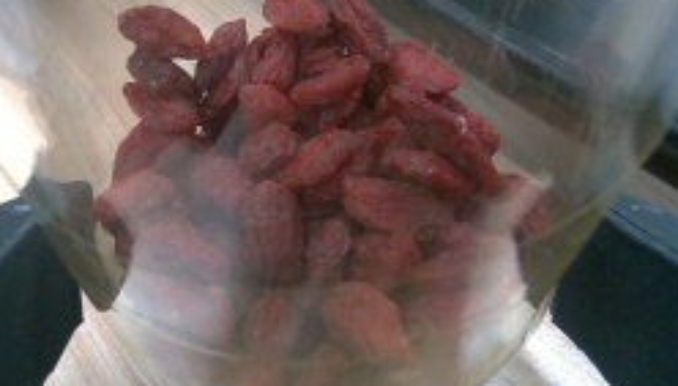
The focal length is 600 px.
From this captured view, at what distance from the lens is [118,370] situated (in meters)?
0.109

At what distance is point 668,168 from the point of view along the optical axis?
132 millimetres

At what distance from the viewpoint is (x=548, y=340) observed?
0.117m

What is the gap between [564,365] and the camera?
4.51 inches
